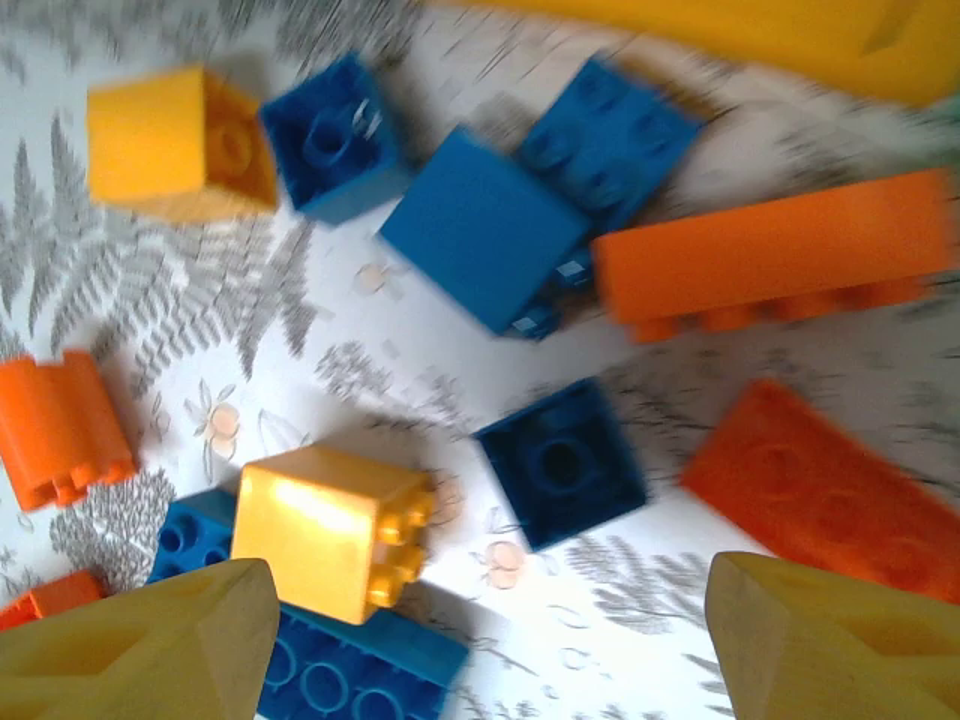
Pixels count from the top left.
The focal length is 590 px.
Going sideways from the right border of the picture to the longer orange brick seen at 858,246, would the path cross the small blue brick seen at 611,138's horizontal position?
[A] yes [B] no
B

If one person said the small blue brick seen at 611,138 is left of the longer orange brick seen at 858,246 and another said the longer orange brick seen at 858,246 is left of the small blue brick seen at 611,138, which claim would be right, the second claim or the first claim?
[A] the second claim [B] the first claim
B

